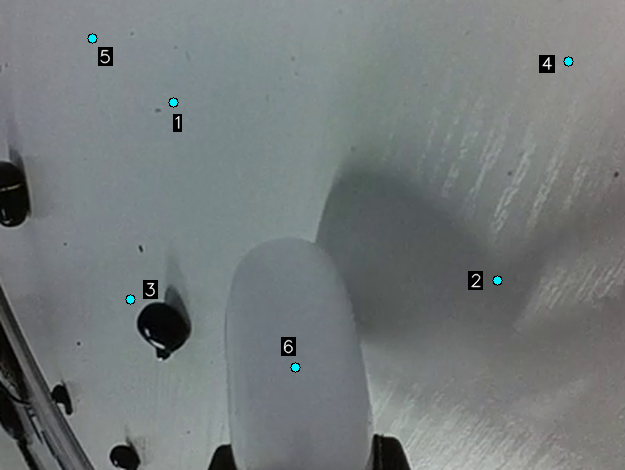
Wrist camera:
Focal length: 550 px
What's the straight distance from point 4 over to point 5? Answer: 0.179m
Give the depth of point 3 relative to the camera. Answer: 0.225m
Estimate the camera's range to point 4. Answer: 0.070m
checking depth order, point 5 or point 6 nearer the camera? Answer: point 6
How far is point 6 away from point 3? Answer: 0.164m
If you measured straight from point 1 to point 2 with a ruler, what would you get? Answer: 0.108m
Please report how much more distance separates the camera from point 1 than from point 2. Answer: 0.064m
